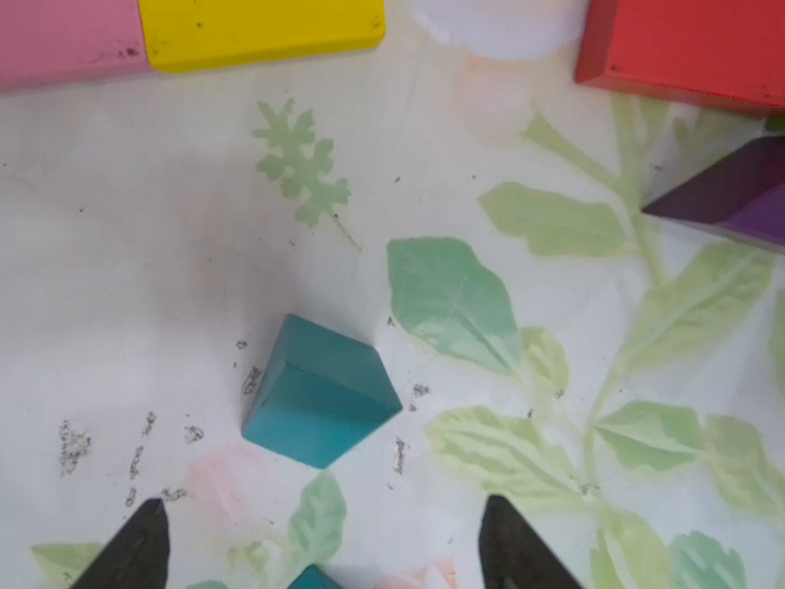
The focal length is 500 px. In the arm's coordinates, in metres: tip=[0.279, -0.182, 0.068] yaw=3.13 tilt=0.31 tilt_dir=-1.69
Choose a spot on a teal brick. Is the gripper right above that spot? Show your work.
Teal brick: at (328, 396)
Going straight down, the gripper lands at: (326, 426)
Error right in the picture ≈ 0.000 m
Error up in the picture ≈ 0.010 m
Picture right, in the arm's axes = (cos(yaw), sin(yaw)) = (cos(3.13), sin(3.13)) = (-1.000, 0.012)
Picture up, in the arm's axes = (-sin(yaw), cos(yaw)) = (-0.012, -1.000)
Move = error right × picture right + error up × picture up = 0.000 × (-1.000, 0.012) + 0.010 × (-0.012, -1.000) = (0.000, -0.010) m
Target = tip + move = (0.279, -0.182) + (0.000, -0.010) = (0.279, -0.192) m
Distance to move = √(0.000² + (-0.010)²) = 0.010 m
Lined up (within 0.02 m)? 0.010 < 0.02, so yes
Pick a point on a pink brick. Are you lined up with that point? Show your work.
Pink brick: at (15, 16)
Going straight down, the gripper lands at: (326, 426)
Error right in the picture ≈ -0.074 m
Error up in the picture ≈ 0.098 m
Picture right, in the arm's axes = (cos(yaw), sin(yaw)) = (cos(3.13), sin(3.13)) = (-1.000, 0.012)
Picture up, in the arm's axes = (-sin(yaw), cos(yaw)) = (-0.012, -1.000)
Move = error right × picture right + error up × picture up = -0.074 × (-1.000, 0.012) + 0.098 × (-0.012, -1.000) = (0.073, -0.099) m
Target = tip + move = (0.279, -0.182) + (0.073, -0.099) = (0.352, -0.281) m
Distance to move = √(0.073² + (-0.099)²) = 0.123 m
Lined up (within 0.02 m)? 0.123 ≥ 0.02, so no
